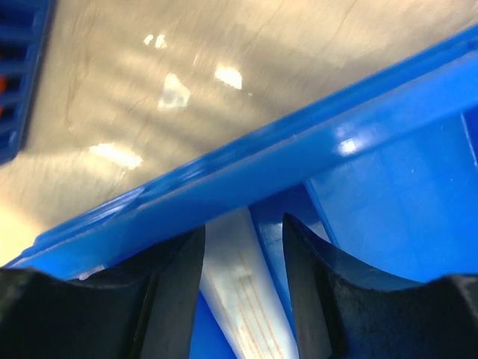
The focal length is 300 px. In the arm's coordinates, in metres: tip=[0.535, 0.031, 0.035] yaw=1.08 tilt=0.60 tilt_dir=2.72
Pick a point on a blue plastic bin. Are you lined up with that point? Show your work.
Blue plastic bin: pixel (372, 164)
Spot straight below the gripper: (243, 208)
Offset right in the picture: about 0.068 m
Offset up in the picture: about 0.026 m
Picture right, in the arm's axes = (cos(yaw), sin(yaw)) = (cos(1.08), sin(1.08)) = (0.471, 0.882)
Picture up, in the arm's axes = (-sin(yaw), cos(yaw)) = (-0.882, 0.471)
Move = offset right * picture right + offset up * picture up = 0.068 * (0.471, 0.882) + 0.026 * (-0.882, 0.471) = (0.009, 0.072) m
New position = tip + move = (0.535, 0.031) + (0.009, 0.072) = (0.544, 0.103) m
Length of the move = sqrt(0.009^2 + 0.072^2) = 0.073 m
Lined up (within 0.02 m)? 0.073 >= 0.02, so no
